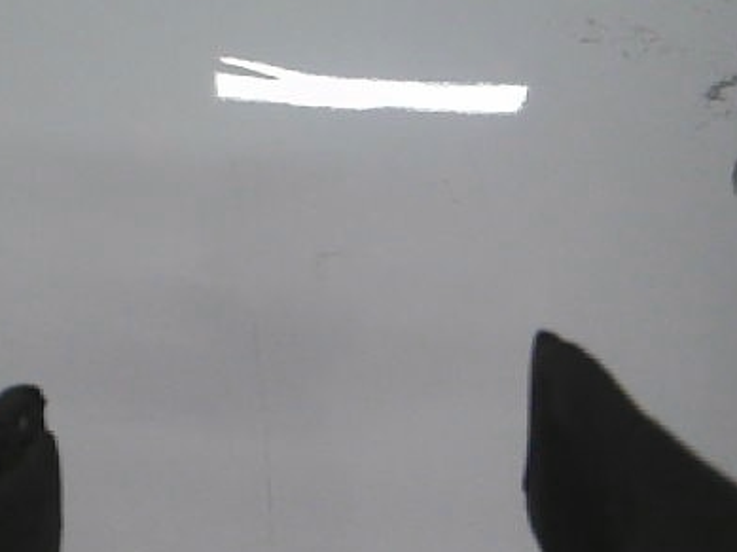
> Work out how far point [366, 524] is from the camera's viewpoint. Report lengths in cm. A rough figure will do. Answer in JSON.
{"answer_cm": 38}
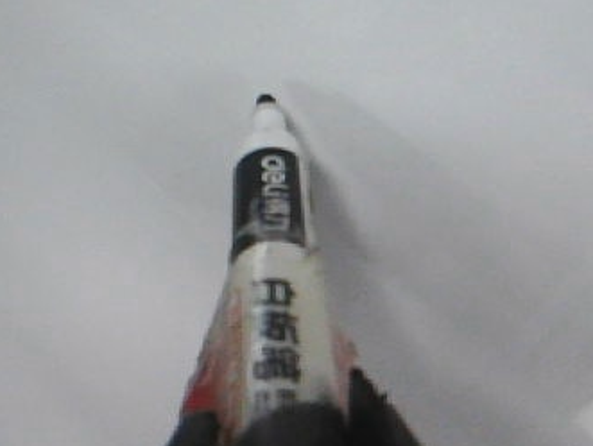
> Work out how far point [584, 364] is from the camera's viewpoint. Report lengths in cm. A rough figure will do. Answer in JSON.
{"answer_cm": 18}
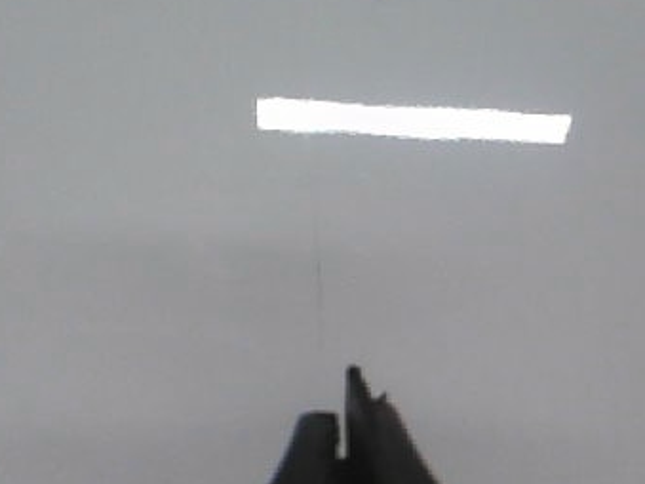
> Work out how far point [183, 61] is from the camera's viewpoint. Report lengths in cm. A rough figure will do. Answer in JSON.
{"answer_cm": 31}
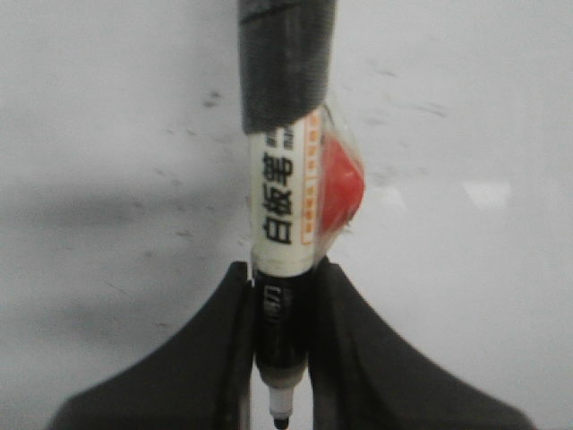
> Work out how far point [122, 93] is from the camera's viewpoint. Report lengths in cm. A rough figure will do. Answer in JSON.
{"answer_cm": 15}
